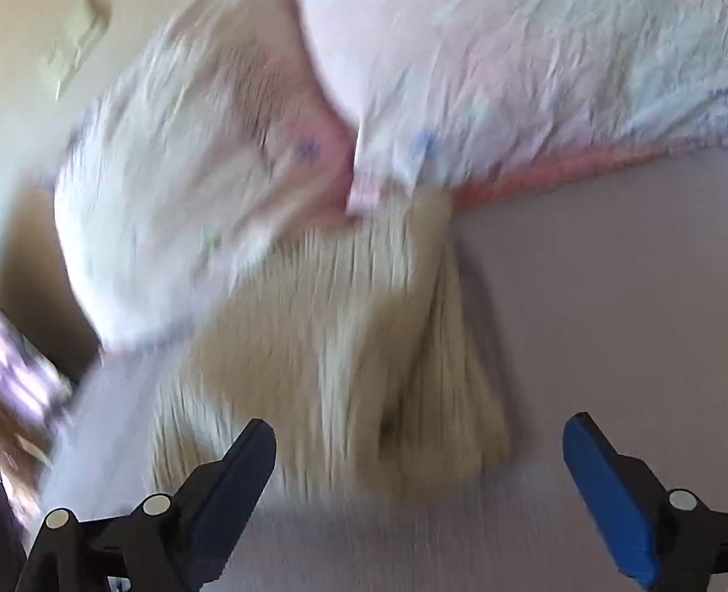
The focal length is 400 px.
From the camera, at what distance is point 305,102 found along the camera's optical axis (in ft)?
1.160

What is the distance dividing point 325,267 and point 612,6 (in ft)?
0.906

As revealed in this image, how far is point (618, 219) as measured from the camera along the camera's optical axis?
0.223 m

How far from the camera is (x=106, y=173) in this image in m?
0.413

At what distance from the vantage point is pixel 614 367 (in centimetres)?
16.1

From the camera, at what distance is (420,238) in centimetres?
22.1

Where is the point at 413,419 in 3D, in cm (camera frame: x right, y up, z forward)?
(2.2, -5.7, 17.5)

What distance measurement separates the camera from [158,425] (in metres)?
0.240

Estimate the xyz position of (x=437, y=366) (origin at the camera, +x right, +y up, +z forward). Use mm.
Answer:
(35, -34, 189)

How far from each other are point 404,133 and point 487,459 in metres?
0.251

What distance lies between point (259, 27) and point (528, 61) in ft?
0.852

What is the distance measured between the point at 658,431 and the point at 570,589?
7.7 cm

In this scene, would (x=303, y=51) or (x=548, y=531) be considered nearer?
(x=548, y=531)

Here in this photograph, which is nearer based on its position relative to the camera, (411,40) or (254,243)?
(411,40)

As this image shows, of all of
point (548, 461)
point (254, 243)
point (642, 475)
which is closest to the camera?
point (642, 475)

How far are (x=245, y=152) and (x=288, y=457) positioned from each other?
0.305m

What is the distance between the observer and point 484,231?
0.288m

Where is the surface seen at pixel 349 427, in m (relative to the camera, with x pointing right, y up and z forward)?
(-0.007, -0.052, 0.153)

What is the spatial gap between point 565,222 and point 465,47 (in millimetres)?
148

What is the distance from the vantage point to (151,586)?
49 millimetres

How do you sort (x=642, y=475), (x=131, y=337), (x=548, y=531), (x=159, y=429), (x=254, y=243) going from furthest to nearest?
(x=131, y=337)
(x=254, y=243)
(x=159, y=429)
(x=548, y=531)
(x=642, y=475)

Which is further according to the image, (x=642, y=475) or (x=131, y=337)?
(x=131, y=337)

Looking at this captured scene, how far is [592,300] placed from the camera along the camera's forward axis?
193 millimetres
